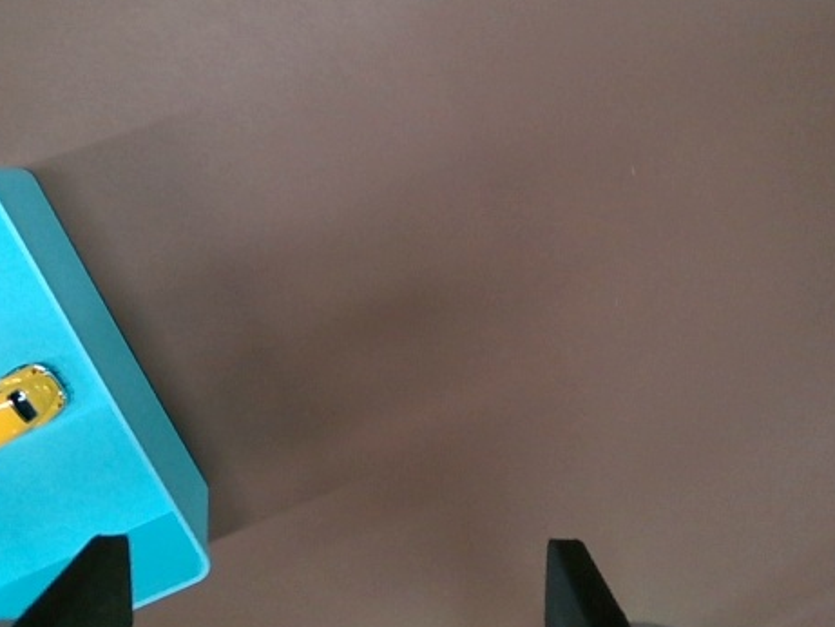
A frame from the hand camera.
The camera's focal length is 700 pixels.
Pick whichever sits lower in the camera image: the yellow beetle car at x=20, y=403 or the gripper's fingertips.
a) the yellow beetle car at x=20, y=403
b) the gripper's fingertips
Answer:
b)
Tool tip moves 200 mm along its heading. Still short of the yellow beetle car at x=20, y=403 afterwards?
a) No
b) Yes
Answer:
b)
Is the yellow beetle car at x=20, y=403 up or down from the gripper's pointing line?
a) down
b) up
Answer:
a)
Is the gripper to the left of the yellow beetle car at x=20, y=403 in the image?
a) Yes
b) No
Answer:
b)
